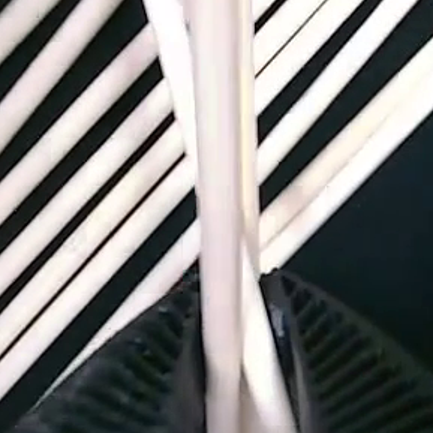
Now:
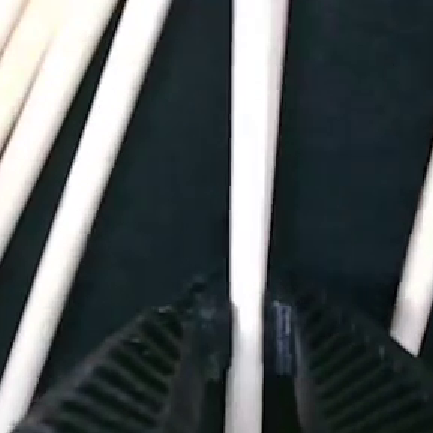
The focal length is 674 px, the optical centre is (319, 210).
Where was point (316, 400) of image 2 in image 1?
on the gripper
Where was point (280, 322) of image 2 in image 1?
moved
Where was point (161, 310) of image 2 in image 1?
on the gripper
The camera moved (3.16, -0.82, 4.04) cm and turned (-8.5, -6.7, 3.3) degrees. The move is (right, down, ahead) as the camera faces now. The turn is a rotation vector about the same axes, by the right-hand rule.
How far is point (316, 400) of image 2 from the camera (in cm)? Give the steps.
Same point in image 1: it moves with the camera, so can't triangulate
Depth by eye ≈ 10.0 cm
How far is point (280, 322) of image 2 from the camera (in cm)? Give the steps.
Same point in image 1: it moved, so can't triangulate
Depth by eye ≈ 12.2 cm
